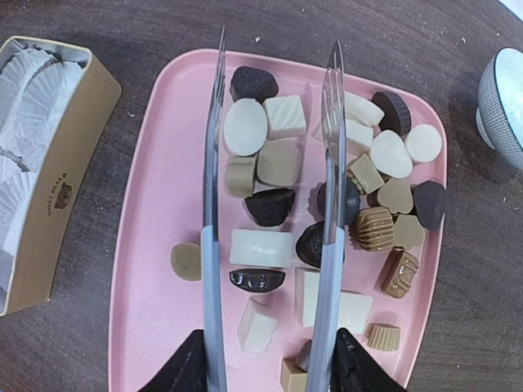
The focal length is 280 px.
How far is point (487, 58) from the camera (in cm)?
21.5
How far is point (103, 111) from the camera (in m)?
0.170
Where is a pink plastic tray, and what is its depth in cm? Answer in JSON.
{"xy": [155, 306], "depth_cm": 16.7}
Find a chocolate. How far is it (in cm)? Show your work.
Position in the image: (249, 279)
Endpoints: (230, 280), (283, 280)
Apparent size = 283 − 230 = 53 px
Real size ≈ 3.1 cm
Distance = focal length × real size ÷ apparent size = 280 × 3.1 ÷ 53 = 16.4 cm
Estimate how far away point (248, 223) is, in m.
0.177
